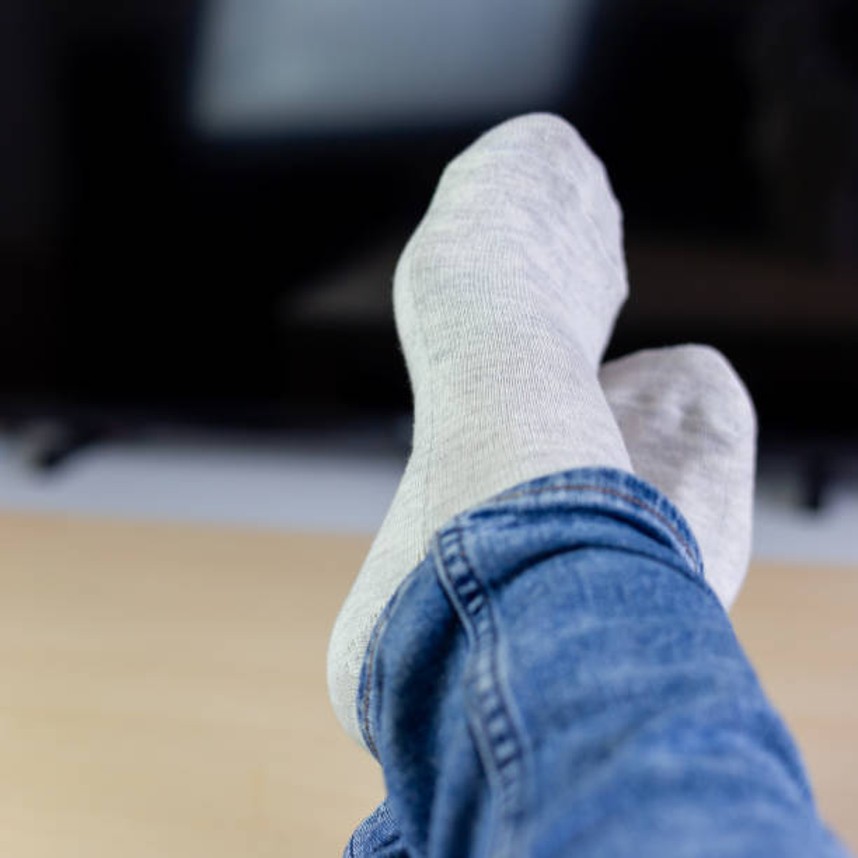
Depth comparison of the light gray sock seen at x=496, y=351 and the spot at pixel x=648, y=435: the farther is the spot at pixel x=648, y=435.
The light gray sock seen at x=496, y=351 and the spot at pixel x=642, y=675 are 0.16 m apart.
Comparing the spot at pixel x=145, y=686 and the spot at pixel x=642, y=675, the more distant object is the spot at pixel x=145, y=686.
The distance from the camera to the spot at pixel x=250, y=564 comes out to 0.66 m.
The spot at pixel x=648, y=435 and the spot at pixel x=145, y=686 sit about 0.23 m from each other.
